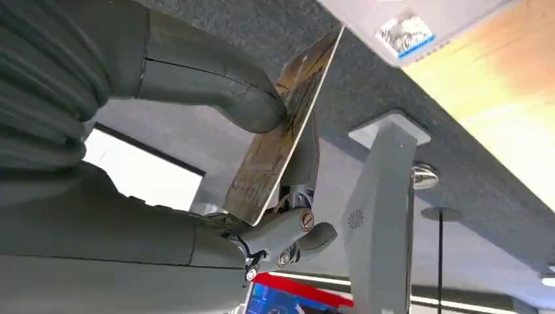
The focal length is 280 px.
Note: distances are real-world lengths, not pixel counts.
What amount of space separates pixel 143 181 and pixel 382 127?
206.2cm

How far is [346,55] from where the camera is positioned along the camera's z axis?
1.15 meters

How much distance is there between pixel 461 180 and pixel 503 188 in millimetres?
241

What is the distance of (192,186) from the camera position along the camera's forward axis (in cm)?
275.0

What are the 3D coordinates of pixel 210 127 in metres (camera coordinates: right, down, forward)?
(-0.467, -0.215, 1.958)

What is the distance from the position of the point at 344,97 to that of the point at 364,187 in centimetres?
44.3

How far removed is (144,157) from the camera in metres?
2.52

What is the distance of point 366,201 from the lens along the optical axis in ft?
4.13

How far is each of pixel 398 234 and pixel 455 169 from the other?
0.75 m

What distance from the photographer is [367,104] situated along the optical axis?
1.38 m

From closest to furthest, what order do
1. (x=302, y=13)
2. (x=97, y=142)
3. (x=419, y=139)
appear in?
(x=302, y=13), (x=419, y=139), (x=97, y=142)

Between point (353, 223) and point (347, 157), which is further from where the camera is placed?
point (347, 157)

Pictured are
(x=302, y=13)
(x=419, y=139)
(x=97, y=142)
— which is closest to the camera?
(x=302, y=13)

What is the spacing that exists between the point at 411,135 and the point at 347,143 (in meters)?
0.39

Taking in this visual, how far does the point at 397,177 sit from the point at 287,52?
0.75 metres

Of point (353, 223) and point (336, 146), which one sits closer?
point (353, 223)

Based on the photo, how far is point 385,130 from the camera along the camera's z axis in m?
1.39

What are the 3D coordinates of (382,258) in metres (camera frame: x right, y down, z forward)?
(0.421, 0.403, 1.136)

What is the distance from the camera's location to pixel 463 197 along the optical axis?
1.95 m

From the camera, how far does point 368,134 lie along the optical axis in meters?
1.52

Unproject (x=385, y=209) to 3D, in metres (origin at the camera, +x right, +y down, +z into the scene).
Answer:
(0.464, 0.216, 1.218)

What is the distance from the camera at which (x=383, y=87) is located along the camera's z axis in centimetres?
125.4
